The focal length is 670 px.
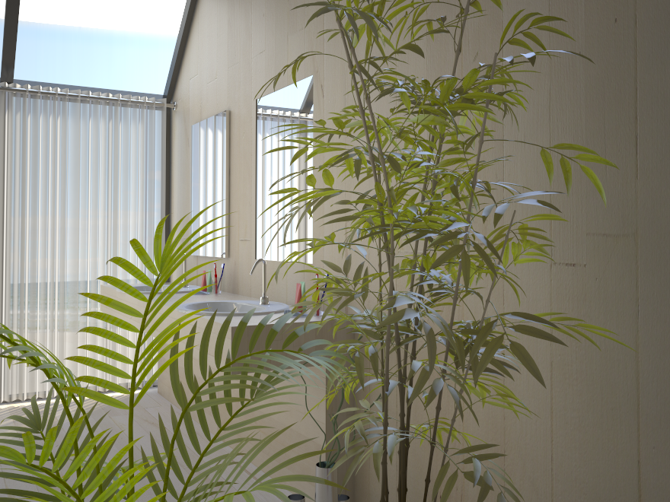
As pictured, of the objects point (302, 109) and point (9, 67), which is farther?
point (9, 67)

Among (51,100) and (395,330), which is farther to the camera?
(51,100)

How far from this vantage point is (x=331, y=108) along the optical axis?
2.89m

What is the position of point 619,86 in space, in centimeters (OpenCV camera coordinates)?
(70, -41, 166)

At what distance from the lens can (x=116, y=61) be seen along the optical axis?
14212mm

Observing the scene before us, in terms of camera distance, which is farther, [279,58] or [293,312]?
[279,58]

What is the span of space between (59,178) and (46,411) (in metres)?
3.48

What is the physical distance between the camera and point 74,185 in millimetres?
4535

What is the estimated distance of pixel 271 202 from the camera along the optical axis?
344 centimetres

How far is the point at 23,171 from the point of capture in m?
4.39

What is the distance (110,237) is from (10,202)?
0.69 m

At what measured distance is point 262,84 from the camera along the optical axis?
139 inches

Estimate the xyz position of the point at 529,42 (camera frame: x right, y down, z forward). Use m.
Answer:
(0.56, -0.60, 1.91)

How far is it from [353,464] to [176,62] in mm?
3951

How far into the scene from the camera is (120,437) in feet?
12.2

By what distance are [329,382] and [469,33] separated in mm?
1265

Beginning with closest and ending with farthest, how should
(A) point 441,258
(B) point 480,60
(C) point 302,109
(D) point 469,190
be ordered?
(A) point 441,258
(D) point 469,190
(B) point 480,60
(C) point 302,109

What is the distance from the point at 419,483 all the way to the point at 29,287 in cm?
315

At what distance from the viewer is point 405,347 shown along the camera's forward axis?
5.24ft

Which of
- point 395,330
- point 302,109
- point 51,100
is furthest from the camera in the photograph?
point 51,100

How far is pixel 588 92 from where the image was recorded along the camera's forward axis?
174 cm

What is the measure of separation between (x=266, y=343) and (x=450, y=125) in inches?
21.6

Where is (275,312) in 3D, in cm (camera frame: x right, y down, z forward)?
(-26, 26, 290)
